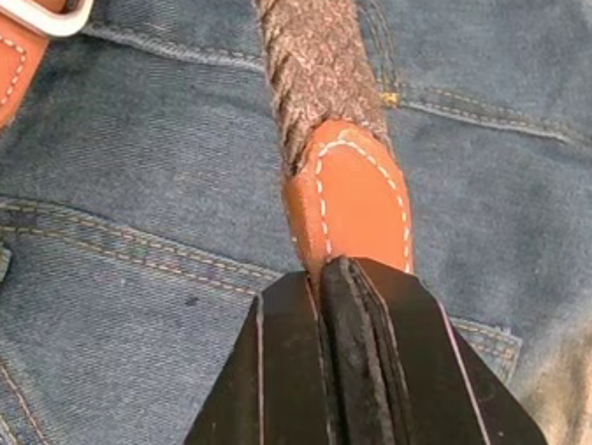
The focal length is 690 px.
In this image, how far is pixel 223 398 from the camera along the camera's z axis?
0.217 ft

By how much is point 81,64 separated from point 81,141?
23 mm

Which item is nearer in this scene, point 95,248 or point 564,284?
point 95,248

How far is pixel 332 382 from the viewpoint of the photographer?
6.9cm

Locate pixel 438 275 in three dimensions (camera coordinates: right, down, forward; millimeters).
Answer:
(54, 20, 262)

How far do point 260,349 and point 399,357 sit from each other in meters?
0.014

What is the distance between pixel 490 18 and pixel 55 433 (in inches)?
9.01

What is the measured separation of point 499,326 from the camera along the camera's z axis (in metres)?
0.268

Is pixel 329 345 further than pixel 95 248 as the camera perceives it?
No

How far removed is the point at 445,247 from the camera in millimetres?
265

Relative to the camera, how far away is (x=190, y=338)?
0.212m

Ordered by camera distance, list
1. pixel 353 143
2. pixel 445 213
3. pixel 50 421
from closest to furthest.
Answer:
pixel 353 143, pixel 50 421, pixel 445 213

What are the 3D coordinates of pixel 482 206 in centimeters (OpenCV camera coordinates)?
(7.3, -0.6, 27.3)

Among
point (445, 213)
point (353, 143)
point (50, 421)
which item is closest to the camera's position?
point (353, 143)

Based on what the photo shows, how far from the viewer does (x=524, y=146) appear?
28.6 centimetres

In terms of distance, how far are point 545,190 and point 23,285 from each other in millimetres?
204

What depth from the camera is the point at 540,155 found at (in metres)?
0.288

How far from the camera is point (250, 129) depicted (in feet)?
0.747

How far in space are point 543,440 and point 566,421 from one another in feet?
0.792

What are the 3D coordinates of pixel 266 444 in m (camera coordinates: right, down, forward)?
(-0.003, 0.019, 0.060)

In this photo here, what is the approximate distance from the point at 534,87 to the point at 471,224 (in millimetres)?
71

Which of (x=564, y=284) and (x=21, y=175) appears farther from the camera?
(x=564, y=284)

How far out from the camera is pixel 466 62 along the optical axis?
28.1cm
